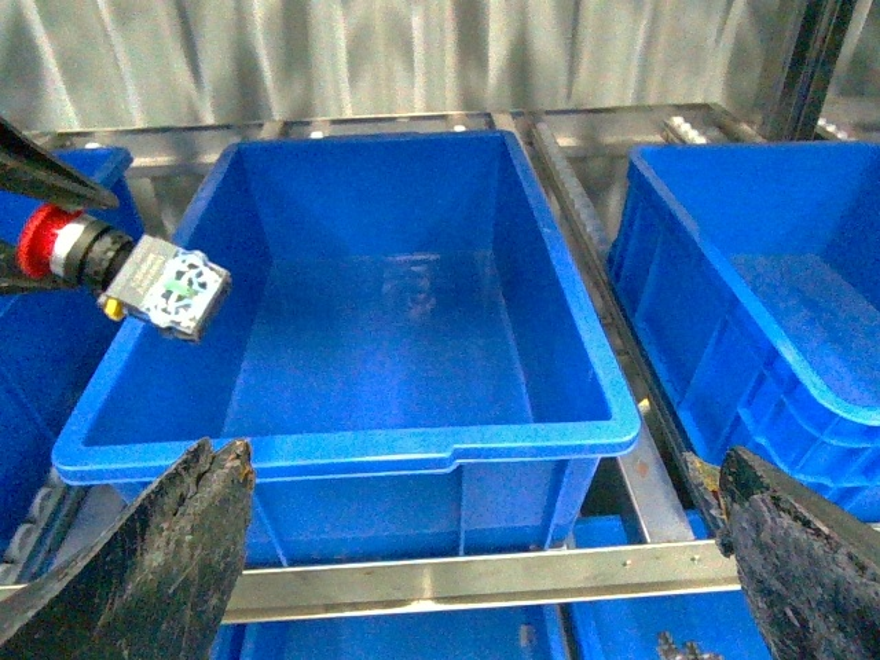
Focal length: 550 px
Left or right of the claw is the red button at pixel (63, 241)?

left

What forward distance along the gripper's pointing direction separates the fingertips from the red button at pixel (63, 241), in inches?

6.0

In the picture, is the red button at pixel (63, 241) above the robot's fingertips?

yes

